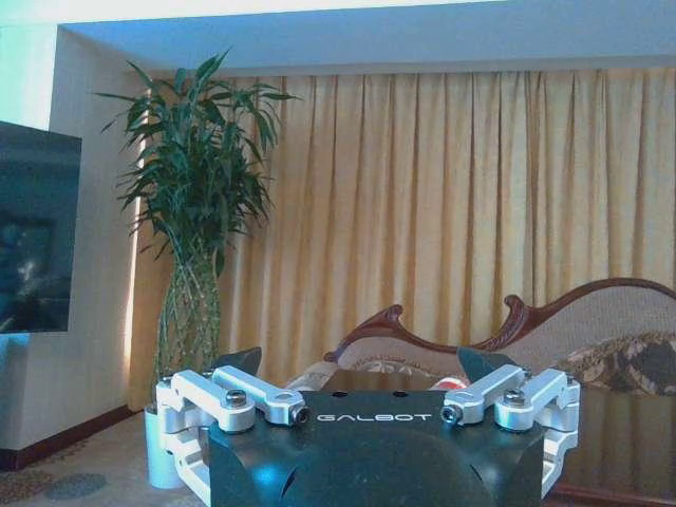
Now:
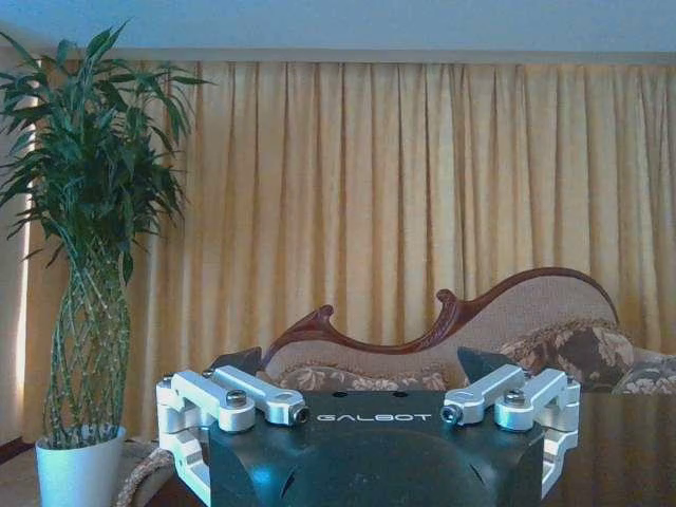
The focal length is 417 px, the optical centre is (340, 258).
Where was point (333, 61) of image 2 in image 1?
[408, 72]
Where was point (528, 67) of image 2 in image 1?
[610, 71]
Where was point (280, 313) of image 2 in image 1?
[351, 310]
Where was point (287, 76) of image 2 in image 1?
[364, 88]
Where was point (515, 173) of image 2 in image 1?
[592, 181]
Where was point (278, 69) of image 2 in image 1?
[356, 82]
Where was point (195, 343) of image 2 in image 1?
[273, 334]
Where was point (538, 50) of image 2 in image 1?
[621, 54]
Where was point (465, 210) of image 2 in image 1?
[537, 217]
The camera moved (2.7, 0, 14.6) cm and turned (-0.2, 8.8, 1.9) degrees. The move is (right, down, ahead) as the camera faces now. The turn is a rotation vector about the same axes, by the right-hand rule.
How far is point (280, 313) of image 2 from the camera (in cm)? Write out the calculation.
Same point in image 1: (351, 310)
Lens distortion: small
With the camera's turn undone = (351, 310) rotated by (0.2, -8.8, -1.9) degrees = (288, 310)
Shift in x = 288 - 280 = 8 px, too small to triangulate
Depth by eye ≈ 242.5 cm
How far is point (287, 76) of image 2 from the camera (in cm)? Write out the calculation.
Same point in image 1: (364, 88)
Lens distortion: small
With the camera's turn undone = (364, 88) rotated by (0.2, -8.8, -1.9) degrees = (294, 86)
Shift in y = 86 - 76 = 10 px
Pixels from centre = 86 - 258 = -172 px
Depth = (focal length × move down - pixels from centre × move ahead) / shift = (417 × 0 - (-172) × 14.6) / 10 = (0 - (-2511.2)) / 10 = 2511.2 / 10 = 251.1 cm
